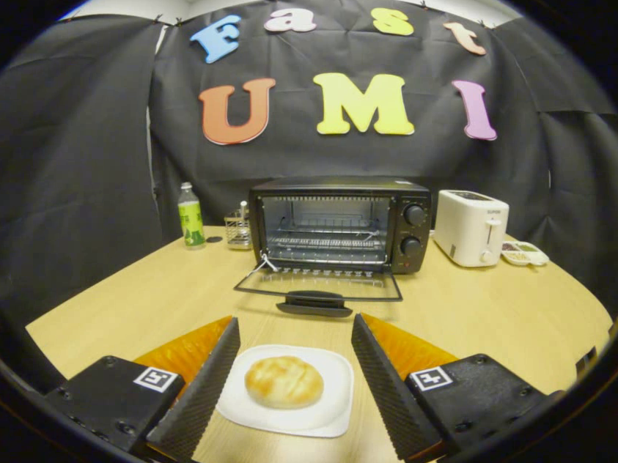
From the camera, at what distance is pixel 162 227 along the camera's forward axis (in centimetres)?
91.1

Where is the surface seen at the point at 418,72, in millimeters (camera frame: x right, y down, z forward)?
(455, -722, 647)

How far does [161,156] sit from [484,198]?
45.88 inches

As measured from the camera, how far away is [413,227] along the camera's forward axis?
1.309 feet

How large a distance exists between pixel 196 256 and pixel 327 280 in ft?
1.240

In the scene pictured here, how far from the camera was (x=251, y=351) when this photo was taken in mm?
245

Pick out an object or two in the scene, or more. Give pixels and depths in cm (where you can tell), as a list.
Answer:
- wooden table [482,319]: 25.0 cm
- toaster oven [339,225]: 64.2 cm
- green-labelled bottle [190,215]: 59.1 cm
- small wire basket [237,229]
- white toaster [471,226]: 40.6 cm
- bun [283,382]: 16.5 cm

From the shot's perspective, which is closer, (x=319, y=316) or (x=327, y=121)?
(x=319, y=316)

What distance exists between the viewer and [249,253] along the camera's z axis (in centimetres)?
61.4

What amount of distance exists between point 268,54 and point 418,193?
2.942ft

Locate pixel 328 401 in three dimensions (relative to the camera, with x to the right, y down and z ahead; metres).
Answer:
(0.021, 0.184, 0.164)

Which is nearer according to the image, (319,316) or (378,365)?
(378,365)

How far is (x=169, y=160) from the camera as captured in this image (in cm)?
82.8

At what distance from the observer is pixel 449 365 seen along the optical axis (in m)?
0.067

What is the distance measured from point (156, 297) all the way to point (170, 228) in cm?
65.1

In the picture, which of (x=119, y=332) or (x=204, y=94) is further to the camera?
(x=204, y=94)

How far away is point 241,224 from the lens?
0.605m

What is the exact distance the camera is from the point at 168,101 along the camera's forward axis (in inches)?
28.28
